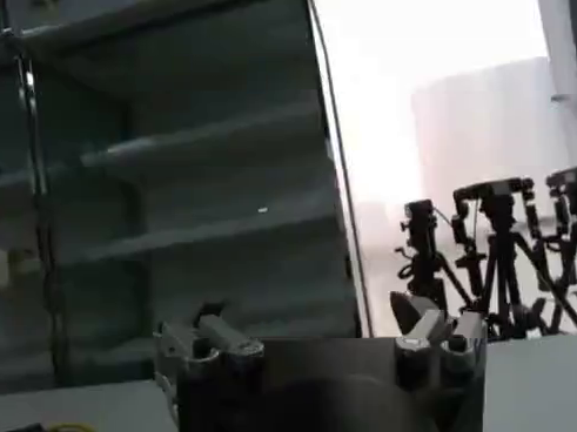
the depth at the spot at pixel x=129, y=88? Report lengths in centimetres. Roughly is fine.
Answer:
About 171 centimetres.
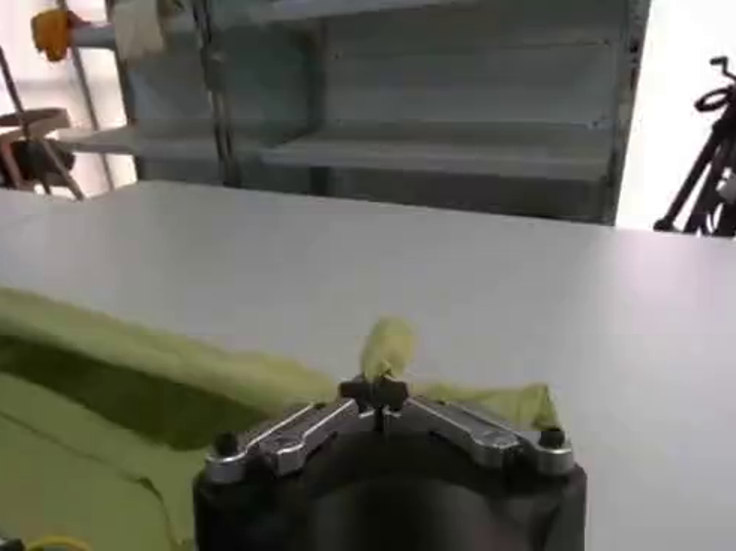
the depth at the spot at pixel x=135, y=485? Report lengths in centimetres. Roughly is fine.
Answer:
About 28 centimetres.
